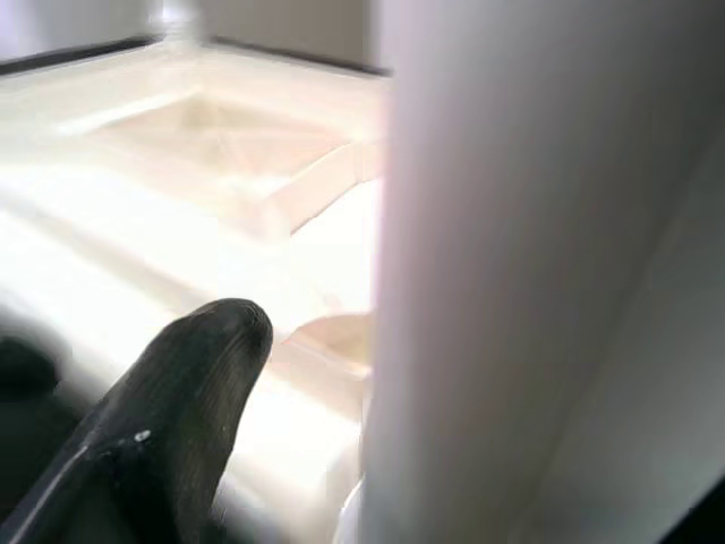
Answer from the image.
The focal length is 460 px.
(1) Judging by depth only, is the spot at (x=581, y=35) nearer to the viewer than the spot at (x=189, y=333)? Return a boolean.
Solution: True
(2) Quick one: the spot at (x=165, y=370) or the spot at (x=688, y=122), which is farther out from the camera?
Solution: spot at (x=165, y=370)
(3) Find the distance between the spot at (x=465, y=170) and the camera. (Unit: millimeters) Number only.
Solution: 55
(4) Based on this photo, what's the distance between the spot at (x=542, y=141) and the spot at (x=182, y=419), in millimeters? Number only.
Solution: 57
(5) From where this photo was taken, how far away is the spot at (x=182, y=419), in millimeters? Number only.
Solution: 61
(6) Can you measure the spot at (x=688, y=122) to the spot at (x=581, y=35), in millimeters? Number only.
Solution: 13
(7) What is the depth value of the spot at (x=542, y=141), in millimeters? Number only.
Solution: 52
